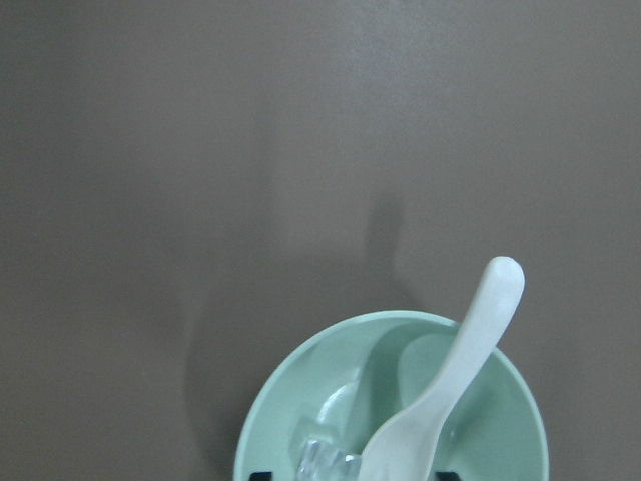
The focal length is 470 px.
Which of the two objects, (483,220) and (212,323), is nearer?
(212,323)

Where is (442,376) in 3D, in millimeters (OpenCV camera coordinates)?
(52, 58, 202)

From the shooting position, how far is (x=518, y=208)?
0.276 meters

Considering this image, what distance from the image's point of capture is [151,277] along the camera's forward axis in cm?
23.7

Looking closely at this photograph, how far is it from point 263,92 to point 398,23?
0.090m

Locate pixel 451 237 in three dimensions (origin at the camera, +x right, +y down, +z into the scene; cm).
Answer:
(7.5, -0.3, 26.7)

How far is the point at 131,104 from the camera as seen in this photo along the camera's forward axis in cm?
24.1

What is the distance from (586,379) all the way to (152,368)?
247 mm

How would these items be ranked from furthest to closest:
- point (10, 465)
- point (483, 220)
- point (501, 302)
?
point (483, 220)
point (10, 465)
point (501, 302)

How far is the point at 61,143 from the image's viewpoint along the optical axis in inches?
9.19

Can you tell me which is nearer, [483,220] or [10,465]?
[10,465]

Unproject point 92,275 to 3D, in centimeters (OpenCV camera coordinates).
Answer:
(-11.4, 1.6, 23.2)

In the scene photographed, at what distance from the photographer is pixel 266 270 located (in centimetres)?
24.7

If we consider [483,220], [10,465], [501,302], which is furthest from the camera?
[483,220]

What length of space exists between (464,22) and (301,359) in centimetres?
21.7

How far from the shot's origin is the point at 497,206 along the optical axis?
27.4 centimetres

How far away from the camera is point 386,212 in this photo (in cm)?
26.1

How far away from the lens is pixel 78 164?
234 millimetres

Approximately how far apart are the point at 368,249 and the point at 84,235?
0.146m

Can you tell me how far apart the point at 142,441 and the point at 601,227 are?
11.33 inches

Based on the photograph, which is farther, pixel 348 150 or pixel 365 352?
pixel 348 150

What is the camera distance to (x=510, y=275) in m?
0.195

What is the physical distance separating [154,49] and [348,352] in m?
0.186
